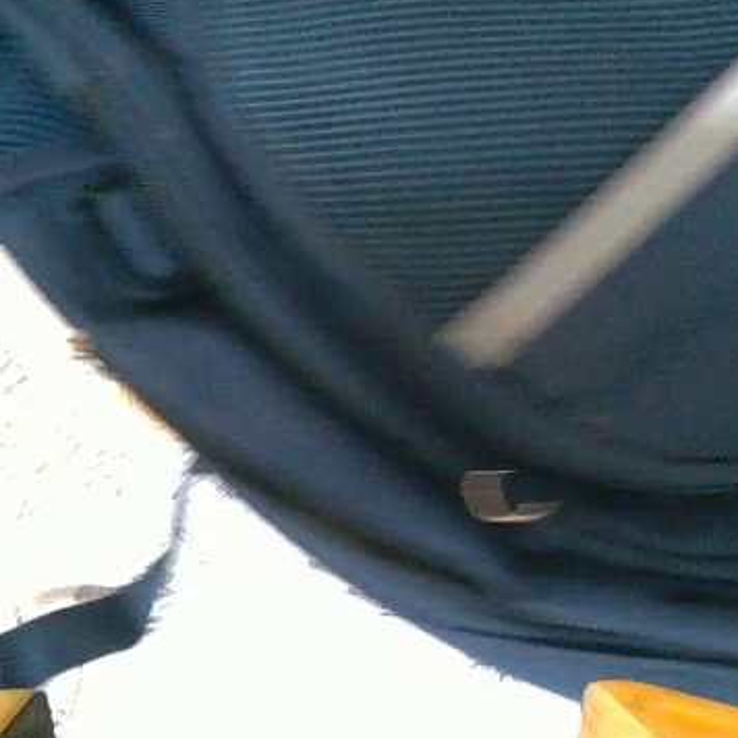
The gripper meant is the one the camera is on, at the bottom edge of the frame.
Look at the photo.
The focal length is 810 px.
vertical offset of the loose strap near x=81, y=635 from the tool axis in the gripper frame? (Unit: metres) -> Go 0.083 m down.
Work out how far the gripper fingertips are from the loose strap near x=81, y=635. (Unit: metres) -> 0.154 m from the fingertips.
